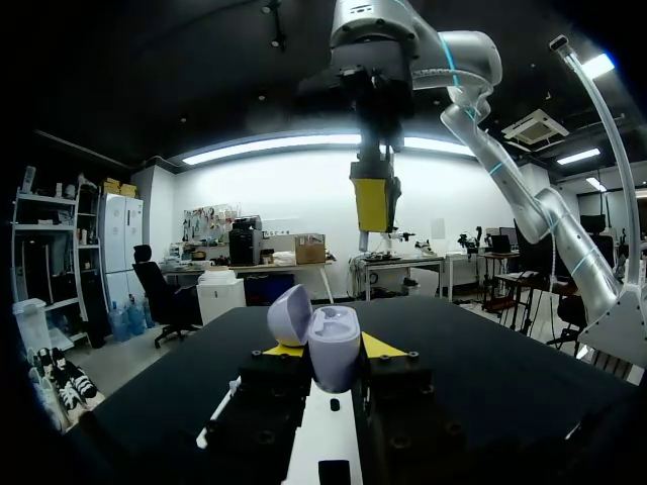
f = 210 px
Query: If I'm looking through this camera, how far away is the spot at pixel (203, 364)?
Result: Around 281mm
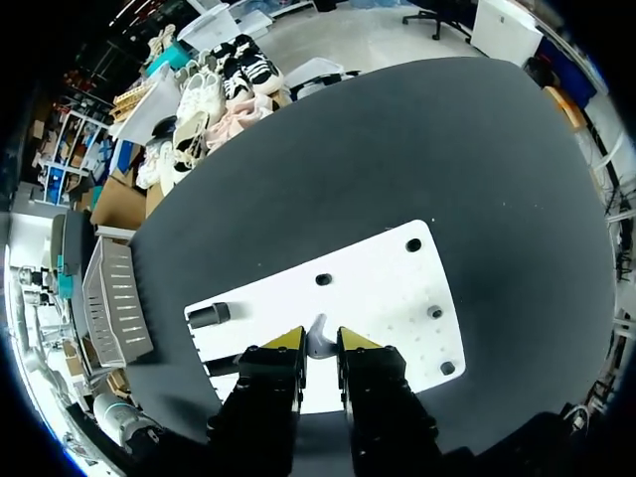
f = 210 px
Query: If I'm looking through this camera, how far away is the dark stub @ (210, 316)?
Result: Around 188mm
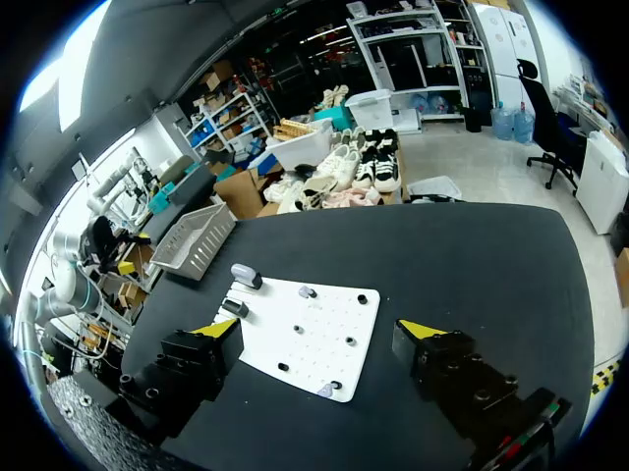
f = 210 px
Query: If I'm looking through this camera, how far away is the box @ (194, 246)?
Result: Around 475mm
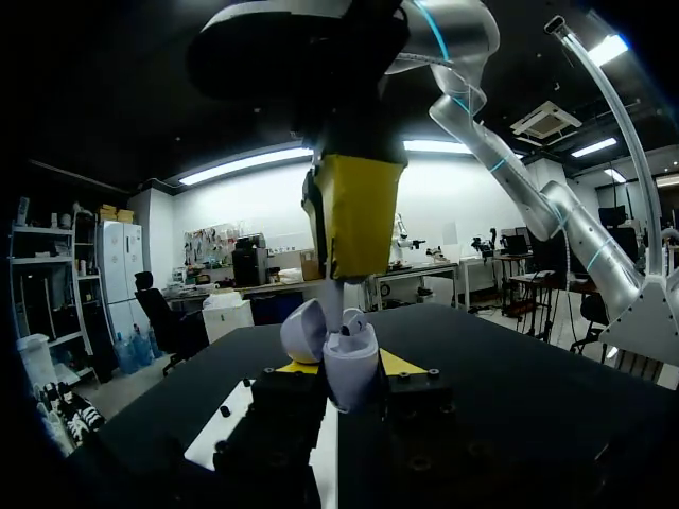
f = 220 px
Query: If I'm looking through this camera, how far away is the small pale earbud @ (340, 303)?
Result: Around 81mm
